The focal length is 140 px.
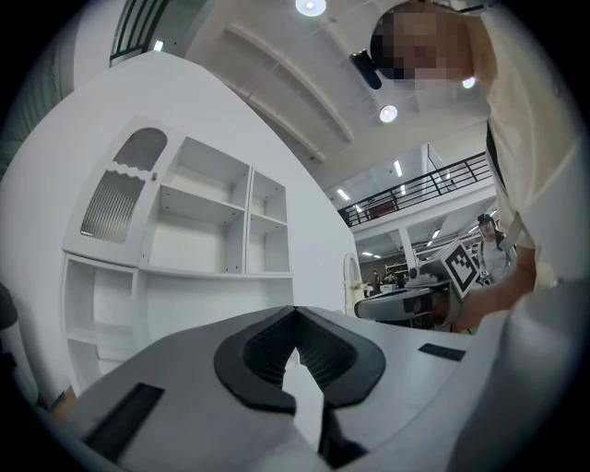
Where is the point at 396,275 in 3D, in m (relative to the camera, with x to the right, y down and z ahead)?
(4.233, 1.620, 4.924)

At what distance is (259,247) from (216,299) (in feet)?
1.43

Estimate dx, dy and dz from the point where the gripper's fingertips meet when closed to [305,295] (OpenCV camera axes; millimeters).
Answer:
(84, 465, 1049)

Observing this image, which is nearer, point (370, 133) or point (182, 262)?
point (182, 262)

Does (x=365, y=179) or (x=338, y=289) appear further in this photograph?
(x=365, y=179)

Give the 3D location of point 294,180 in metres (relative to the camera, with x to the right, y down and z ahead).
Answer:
(-0.007, -0.675, 1.597)

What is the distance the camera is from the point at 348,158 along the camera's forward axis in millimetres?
4771

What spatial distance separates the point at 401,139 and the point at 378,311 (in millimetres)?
6131

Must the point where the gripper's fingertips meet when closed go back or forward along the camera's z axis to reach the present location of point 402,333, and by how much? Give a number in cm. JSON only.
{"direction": "back", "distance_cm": 5.3}

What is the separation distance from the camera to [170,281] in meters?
0.52

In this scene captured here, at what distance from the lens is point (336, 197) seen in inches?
219.66

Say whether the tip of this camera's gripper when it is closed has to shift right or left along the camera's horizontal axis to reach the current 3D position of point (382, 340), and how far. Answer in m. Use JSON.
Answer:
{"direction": "right", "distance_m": 0.037}

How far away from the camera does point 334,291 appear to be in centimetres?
153.0

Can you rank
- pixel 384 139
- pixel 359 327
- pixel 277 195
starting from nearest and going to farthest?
pixel 359 327, pixel 277 195, pixel 384 139

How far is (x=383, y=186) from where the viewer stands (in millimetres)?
4707

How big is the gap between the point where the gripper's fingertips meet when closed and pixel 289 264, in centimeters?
70.1

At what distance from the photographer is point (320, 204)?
6.243ft

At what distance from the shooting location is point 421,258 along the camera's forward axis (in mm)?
3482

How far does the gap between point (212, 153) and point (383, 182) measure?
582.1 cm

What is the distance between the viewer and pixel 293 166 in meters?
1.69

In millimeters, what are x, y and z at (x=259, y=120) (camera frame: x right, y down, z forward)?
(-459, -1501, 1458)

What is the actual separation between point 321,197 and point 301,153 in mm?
3949

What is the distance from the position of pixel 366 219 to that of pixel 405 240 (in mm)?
1454

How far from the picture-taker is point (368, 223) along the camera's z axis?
13.594 ft

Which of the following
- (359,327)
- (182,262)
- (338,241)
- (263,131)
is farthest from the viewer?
(338,241)

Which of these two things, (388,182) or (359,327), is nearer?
(359,327)

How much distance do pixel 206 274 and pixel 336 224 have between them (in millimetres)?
1934
